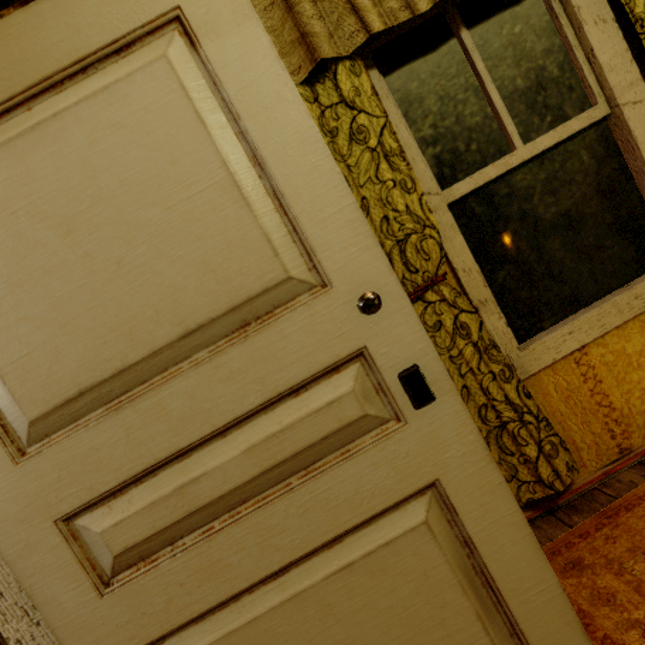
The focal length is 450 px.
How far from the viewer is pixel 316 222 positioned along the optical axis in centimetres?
106

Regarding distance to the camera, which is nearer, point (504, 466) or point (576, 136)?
point (504, 466)

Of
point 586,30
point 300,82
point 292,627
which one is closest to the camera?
point 292,627

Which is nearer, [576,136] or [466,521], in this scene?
[466,521]

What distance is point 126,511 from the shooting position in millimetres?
1013

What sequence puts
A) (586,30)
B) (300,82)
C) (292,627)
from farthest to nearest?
(586,30), (300,82), (292,627)

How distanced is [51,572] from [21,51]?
116cm

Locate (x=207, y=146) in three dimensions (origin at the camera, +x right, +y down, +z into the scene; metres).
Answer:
(-0.26, -0.38, 1.05)

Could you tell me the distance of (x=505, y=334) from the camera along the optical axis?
1951mm

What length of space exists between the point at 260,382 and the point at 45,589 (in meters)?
0.70

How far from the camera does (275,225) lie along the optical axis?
3.50ft

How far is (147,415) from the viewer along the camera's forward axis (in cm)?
102

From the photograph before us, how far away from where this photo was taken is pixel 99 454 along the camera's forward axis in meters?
1.01

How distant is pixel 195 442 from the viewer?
1.03 m

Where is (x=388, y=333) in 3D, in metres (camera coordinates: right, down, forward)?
(0.15, 0.03, 1.06)

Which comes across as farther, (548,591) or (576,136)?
(576,136)

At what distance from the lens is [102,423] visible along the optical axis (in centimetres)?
101

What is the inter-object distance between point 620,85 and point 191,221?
197 cm

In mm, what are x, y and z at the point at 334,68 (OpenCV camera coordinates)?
(44, -942, 1821)

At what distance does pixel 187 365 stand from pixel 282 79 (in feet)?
2.21

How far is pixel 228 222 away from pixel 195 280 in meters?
0.15

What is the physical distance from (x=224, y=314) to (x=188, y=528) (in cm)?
51

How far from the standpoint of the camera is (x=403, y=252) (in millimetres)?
1831
